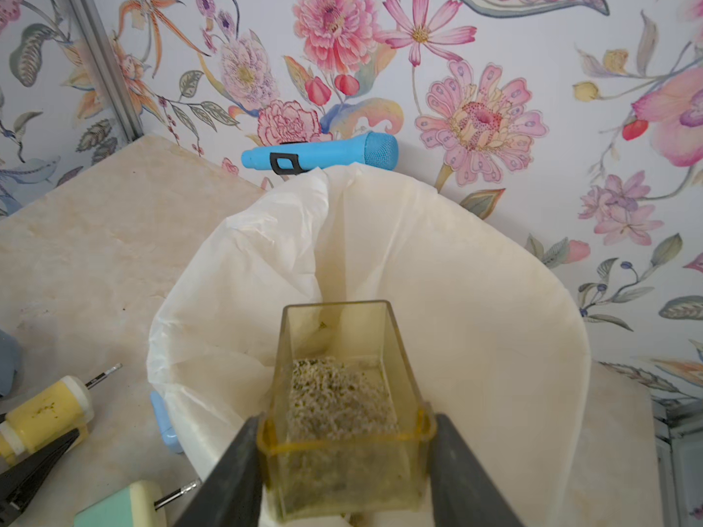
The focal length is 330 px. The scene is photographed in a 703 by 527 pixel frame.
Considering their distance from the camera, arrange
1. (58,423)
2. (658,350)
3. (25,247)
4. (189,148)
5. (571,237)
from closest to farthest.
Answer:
(58,423) < (571,237) < (658,350) < (25,247) < (189,148)

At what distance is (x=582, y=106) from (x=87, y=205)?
814 millimetres

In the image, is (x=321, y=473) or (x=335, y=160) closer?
(x=321, y=473)

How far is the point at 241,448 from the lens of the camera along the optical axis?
3.16 inches

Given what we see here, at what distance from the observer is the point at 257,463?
84mm

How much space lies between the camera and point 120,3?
0.550 metres

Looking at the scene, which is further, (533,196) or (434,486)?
(533,196)

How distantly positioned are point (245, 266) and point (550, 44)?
1.188 feet

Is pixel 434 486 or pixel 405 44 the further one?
pixel 405 44

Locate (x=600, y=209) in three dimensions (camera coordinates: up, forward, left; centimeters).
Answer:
(6.3, 41.3, -30.9)

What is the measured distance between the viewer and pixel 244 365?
0.783 ft

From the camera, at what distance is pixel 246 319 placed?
0.245m

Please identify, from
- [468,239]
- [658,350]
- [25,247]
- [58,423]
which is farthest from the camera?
[25,247]

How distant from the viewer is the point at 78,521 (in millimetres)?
313

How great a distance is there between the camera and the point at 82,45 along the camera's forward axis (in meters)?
0.605

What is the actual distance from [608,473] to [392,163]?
1.667ft

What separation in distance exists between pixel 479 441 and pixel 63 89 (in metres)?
0.858

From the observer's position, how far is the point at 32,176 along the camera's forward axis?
621 millimetres

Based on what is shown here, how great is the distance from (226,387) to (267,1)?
0.465 metres

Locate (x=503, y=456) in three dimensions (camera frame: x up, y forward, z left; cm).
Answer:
(-13.2, 24.8, -11.2)

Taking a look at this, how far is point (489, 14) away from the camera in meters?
0.338

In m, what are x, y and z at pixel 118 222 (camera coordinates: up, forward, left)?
(0.073, 0.613, 0.444)

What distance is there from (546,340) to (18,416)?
528 mm
